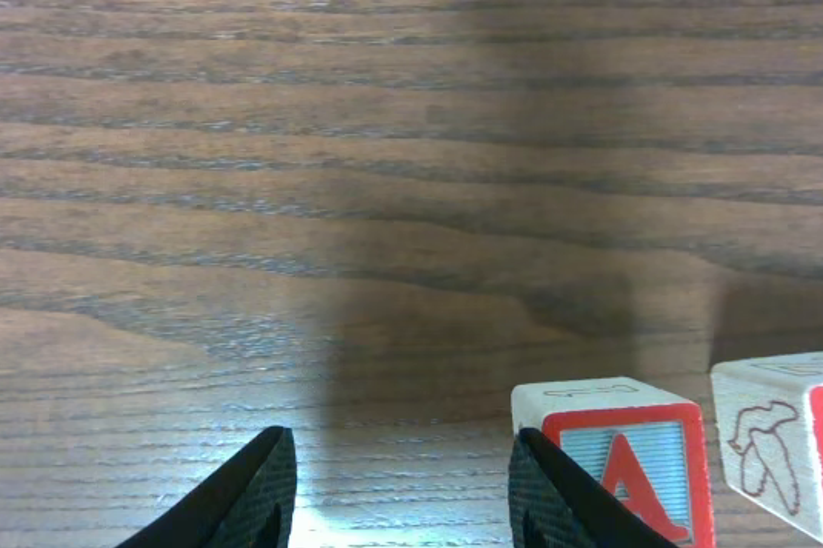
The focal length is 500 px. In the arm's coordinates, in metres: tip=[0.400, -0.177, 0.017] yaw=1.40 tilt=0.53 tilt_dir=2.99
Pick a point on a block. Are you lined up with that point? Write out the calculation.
Block: at (799, 400)
Going straight down, the gripper lands at: (395, 423)
Offset right in the image ≈ 0.075 m
Offset up in the image ≈ 0.012 m
Image right, in the arm's axes = (cos(yaw), sin(yaw)) = (cos(1.40), sin(1.40)) = (0.170, 0.985)
Image up, in the arm's axes = (-sin(yaw), cos(yaw)) = (-0.985, 0.170)
Move = offset right × image right + offset up × image up = 0.075 × (0.170, 0.985) + 0.012 × (-0.985, 0.170) = (0.001, 0.076) m
New position = tip + move = (0.400, -0.177) + (0.001, 0.076) = (0.401, -0.101) m
Distance to move = √(0.001² + 0.076²) = 0.076 m
Lined up (within 0.02 m)? 0.076 ≥ 0.02, so no
